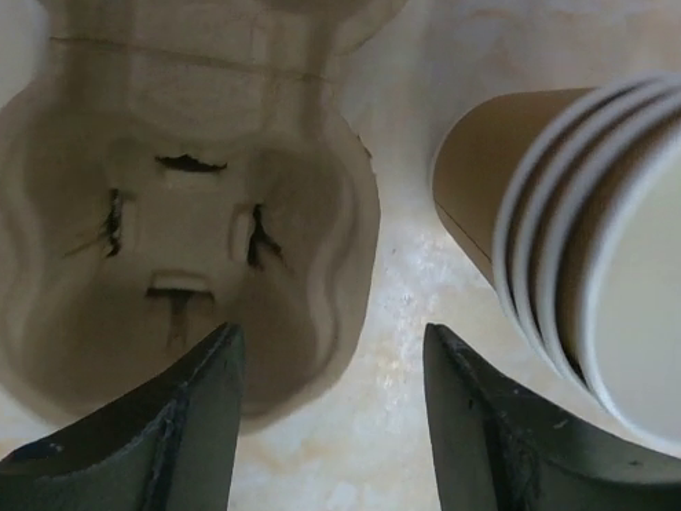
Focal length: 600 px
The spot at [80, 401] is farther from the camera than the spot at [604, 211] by 44 mm.
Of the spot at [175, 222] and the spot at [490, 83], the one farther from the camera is the spot at [490, 83].
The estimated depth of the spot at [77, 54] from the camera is 142 mm.
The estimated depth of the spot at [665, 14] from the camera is 246 mm.
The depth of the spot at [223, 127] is 156 mm.
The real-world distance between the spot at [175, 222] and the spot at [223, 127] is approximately 50 mm.
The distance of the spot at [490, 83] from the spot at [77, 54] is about 159 mm.
